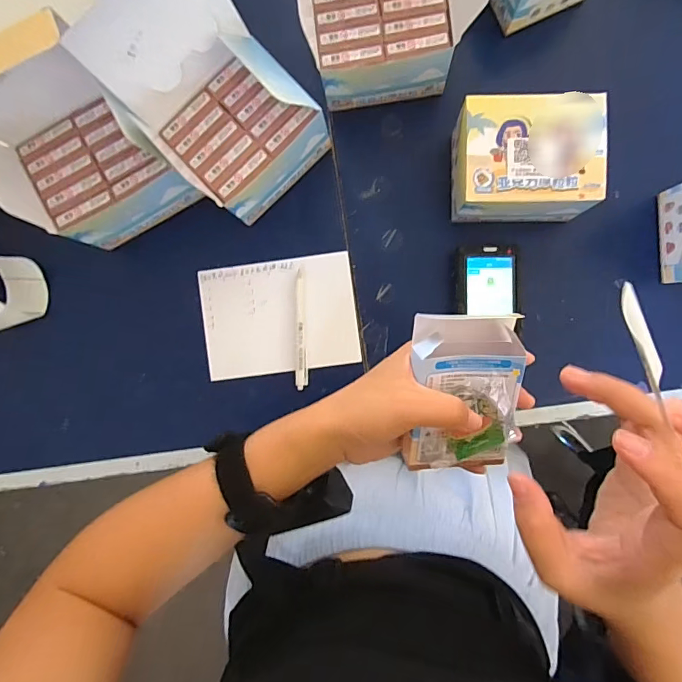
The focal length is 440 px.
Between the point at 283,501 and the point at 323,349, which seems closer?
the point at 283,501

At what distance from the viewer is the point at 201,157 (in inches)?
17.63

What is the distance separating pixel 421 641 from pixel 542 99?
0.469 metres

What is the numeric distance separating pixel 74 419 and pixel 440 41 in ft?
1.965

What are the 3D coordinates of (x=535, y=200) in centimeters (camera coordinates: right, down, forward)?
(19.1, -13.8, 41.8)

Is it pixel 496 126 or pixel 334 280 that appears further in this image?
pixel 334 280

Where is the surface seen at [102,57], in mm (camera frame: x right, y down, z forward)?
(-199, -238, 374)

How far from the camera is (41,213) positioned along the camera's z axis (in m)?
0.450

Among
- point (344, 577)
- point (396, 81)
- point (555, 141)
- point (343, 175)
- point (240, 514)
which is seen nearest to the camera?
point (240, 514)

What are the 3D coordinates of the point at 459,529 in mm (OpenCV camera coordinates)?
(103, 163, 379)

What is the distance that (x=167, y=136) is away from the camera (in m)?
0.452

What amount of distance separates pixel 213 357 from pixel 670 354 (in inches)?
21.02

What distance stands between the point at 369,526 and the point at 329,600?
68 mm

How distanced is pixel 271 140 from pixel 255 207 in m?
0.077

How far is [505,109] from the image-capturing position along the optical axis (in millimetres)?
418

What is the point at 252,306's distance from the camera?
0.526 metres

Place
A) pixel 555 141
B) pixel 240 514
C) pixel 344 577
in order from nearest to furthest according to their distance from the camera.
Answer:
pixel 240 514, pixel 344 577, pixel 555 141

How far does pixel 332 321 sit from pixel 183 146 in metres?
0.240

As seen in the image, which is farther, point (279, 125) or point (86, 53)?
point (279, 125)

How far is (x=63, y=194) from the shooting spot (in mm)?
462

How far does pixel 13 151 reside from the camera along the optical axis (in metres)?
0.455

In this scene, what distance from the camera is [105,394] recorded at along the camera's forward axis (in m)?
0.557

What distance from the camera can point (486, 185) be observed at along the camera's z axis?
419 mm
